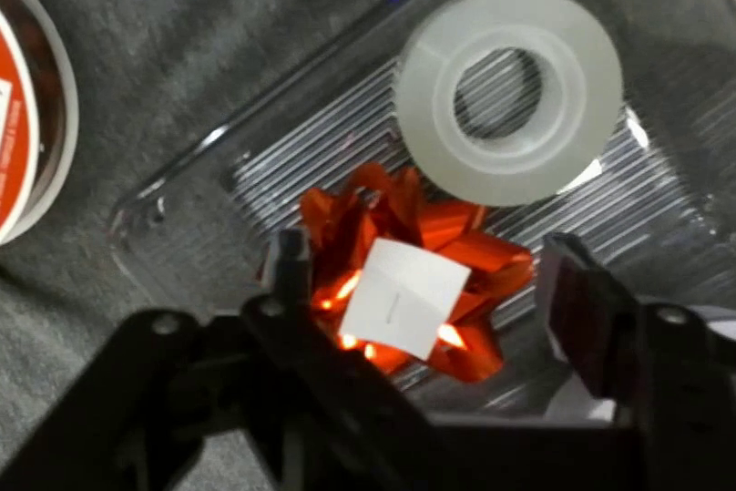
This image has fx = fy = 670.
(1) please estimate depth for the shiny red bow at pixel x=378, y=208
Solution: 6.6 in
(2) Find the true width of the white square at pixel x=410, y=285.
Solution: 0.9 in
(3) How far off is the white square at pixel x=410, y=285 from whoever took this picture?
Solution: 6.5 in
